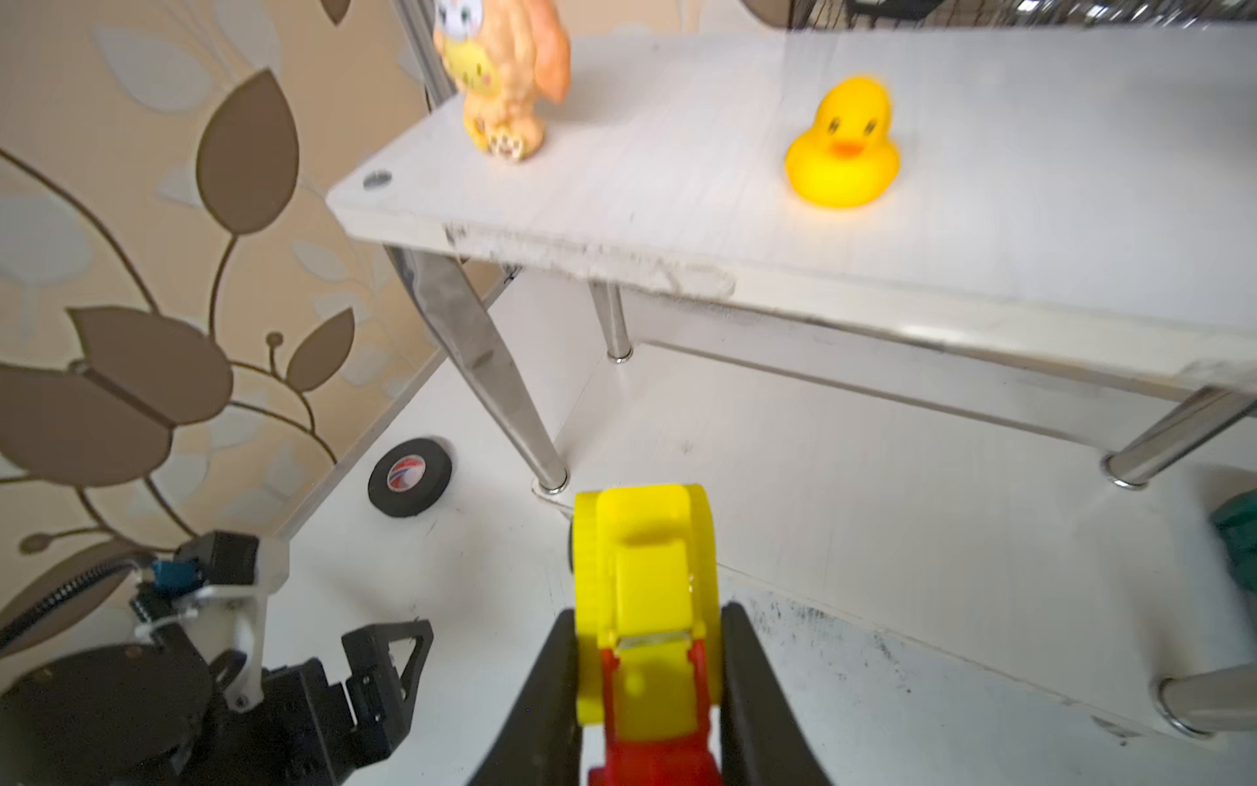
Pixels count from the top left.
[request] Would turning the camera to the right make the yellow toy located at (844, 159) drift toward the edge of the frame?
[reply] no
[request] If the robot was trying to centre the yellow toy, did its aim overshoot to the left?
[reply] yes
